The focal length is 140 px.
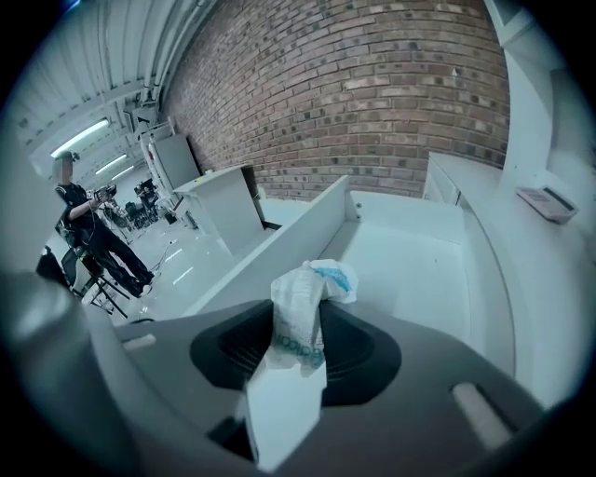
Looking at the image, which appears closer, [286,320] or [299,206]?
[286,320]

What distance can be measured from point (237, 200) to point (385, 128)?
1.266 metres

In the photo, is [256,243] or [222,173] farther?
[256,243]

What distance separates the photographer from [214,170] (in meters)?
1.757

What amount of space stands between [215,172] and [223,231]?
2.300 ft

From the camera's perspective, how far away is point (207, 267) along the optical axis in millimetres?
1279

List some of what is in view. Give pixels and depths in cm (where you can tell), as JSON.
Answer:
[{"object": "open white drawer", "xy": [410, 271], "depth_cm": 21.3}, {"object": "person", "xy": [84, 229]}]

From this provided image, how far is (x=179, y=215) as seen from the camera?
1.485 meters

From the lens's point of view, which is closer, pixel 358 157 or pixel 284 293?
pixel 284 293

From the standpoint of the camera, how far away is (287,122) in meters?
0.812

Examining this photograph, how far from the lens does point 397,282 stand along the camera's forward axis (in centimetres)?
20.6

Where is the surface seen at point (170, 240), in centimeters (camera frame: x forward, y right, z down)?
(197.7, -226.1, 12.5)

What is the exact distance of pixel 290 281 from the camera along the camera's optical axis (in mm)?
105

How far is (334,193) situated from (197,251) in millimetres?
1872

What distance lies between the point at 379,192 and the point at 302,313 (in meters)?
0.886

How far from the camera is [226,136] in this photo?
1.207 meters

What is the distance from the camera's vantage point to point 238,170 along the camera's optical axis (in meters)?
1.182

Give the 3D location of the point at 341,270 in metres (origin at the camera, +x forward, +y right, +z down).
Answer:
(0.112, 0.036, 0.031)
